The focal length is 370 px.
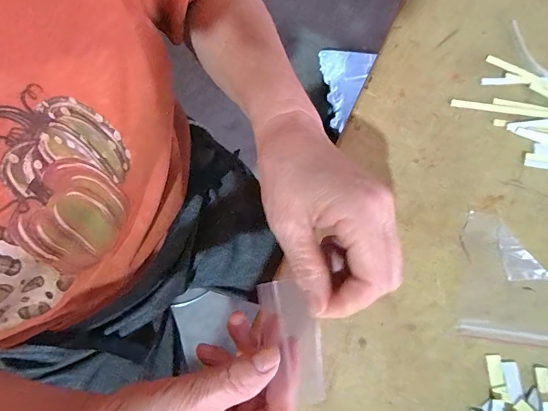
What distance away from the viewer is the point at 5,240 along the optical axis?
0.233m

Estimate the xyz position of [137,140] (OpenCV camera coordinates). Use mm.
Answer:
(-102, -49, 274)

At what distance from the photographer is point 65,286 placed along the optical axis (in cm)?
28.3

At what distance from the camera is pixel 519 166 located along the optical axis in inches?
12.00

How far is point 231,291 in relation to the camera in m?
0.535

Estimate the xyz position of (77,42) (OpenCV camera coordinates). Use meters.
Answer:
(-0.110, -0.092, 0.204)

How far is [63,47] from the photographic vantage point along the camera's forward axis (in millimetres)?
200

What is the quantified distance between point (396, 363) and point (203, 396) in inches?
6.12

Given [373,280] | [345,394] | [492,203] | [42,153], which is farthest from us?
[492,203]

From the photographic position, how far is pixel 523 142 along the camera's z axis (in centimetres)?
30.7

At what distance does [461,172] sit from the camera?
304 mm

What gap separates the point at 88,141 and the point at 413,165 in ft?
0.808

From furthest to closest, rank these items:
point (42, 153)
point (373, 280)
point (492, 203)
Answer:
1. point (492, 203)
2. point (42, 153)
3. point (373, 280)

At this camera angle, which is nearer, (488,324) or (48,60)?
(48,60)

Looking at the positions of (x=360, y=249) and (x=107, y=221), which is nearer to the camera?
(x=360, y=249)

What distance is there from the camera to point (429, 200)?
29.9 centimetres

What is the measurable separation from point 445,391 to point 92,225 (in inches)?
11.37

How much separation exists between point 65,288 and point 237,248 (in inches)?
9.10

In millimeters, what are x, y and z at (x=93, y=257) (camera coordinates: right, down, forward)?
(-143, 41, 288)

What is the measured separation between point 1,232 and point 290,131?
0.192 m

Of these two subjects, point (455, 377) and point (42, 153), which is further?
point (455, 377)

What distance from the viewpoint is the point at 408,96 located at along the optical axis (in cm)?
31.6

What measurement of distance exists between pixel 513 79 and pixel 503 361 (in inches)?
9.07
